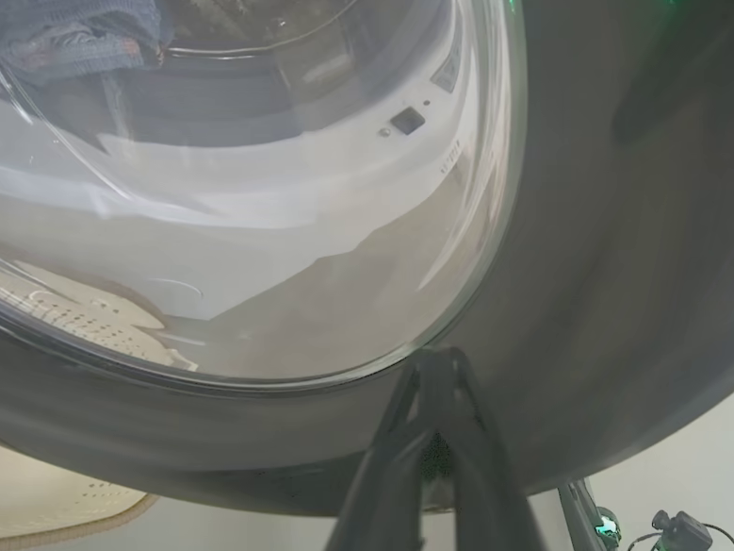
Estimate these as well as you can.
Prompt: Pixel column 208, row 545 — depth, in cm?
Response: 56.8 centimetres from the camera.

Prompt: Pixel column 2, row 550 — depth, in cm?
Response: 45.2 centimetres from the camera.

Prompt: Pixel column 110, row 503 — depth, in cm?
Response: 49.7 centimetres from the camera.

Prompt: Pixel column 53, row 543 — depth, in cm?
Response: 46.3 centimetres from the camera.

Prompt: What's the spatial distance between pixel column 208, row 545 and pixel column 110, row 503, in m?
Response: 0.133 metres

